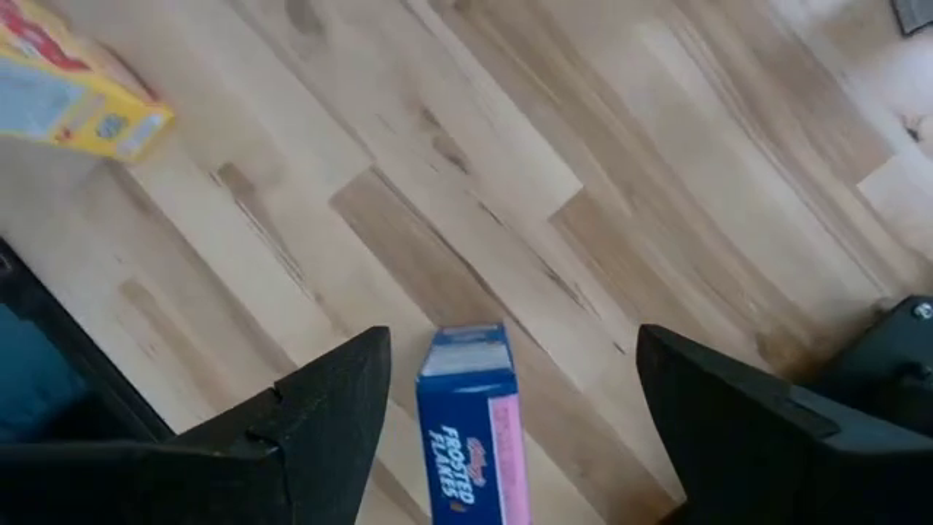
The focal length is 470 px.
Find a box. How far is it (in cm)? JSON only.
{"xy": [468, 384], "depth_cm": 18.8}
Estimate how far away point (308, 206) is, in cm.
30.9
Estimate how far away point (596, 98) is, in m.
0.301
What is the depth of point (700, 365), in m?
0.082
